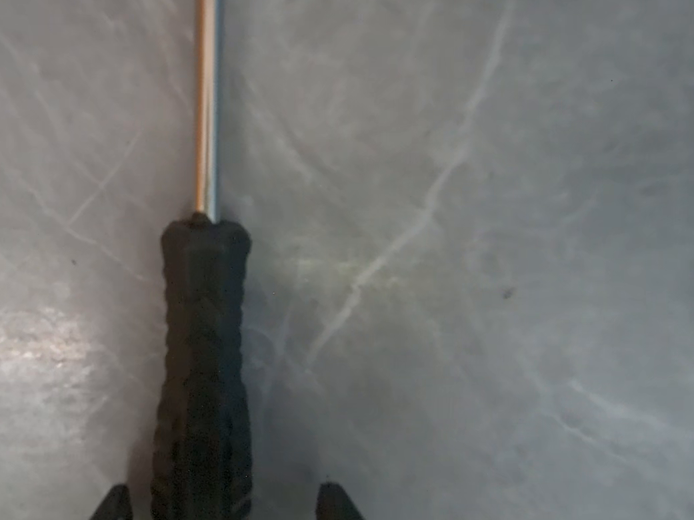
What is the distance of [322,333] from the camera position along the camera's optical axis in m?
0.094

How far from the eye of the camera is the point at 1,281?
72 mm

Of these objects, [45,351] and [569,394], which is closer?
[45,351]

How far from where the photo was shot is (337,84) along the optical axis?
83mm

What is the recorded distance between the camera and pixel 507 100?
0.093 m

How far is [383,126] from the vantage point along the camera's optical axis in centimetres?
8.7

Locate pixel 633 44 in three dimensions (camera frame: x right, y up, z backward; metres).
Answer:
(0.049, 0.037, -0.097)

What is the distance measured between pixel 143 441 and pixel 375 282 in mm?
58

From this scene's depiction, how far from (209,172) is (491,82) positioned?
53 mm

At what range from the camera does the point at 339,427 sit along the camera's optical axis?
101 millimetres

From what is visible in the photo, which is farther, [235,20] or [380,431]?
[380,431]

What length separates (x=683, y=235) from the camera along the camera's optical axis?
11.1 centimetres

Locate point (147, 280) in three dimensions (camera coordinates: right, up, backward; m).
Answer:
(-0.039, -0.004, -0.081)

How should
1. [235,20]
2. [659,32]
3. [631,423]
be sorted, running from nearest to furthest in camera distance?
[235,20] → [659,32] → [631,423]

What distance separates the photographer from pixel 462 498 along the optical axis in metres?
0.114

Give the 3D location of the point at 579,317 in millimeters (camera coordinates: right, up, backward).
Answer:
(45, -11, -109)

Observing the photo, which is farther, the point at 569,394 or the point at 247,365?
the point at 569,394

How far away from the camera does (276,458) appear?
9.8 cm

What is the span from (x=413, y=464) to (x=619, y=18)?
0.090 metres

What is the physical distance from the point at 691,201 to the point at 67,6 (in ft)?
0.402

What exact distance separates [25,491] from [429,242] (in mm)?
99

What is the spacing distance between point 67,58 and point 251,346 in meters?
0.061

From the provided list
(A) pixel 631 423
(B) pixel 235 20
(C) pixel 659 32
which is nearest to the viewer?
(B) pixel 235 20
